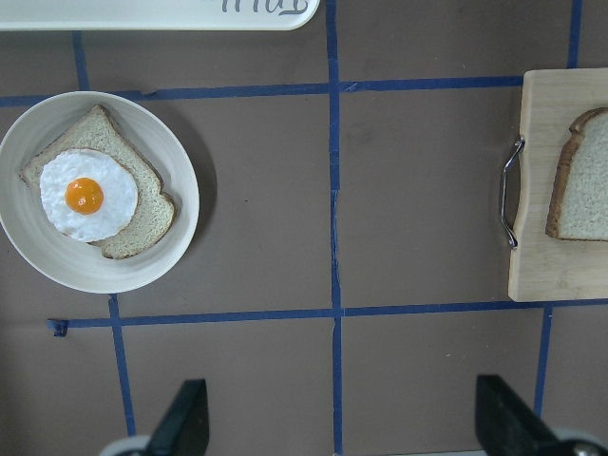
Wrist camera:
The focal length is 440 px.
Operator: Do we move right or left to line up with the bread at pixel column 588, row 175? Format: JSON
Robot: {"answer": "right"}
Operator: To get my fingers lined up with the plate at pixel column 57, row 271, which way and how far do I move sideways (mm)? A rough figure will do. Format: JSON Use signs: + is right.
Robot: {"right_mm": -266}
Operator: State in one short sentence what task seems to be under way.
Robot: The robot seems to be putting together a sandwich.
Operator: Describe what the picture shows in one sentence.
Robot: A grey surface marked with a grid of blue tape holds a white bowl with a fried egg on a slice of bread, a wooden board with another slice, and part of a white tray, with dark gripper fingers at the bottom edge.
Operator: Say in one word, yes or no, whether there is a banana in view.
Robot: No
